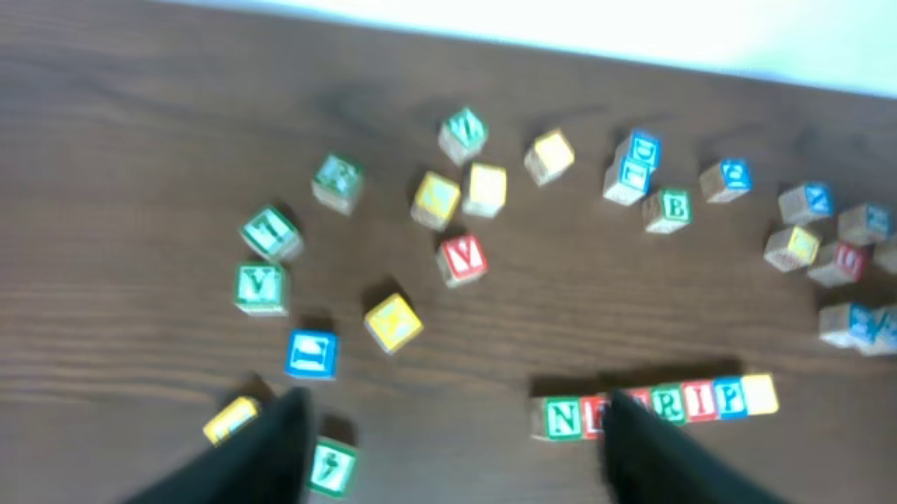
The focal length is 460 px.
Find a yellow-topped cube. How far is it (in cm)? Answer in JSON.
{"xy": [394, 324], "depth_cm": 33.1}
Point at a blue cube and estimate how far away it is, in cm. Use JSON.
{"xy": [313, 350], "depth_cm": 31.4}
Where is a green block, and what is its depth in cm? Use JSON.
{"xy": [259, 282], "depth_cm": 31.9}
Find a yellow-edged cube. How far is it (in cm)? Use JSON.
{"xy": [550, 158], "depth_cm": 40.6}
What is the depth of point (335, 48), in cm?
42.9
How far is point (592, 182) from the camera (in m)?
0.444
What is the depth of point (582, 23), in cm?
46.2
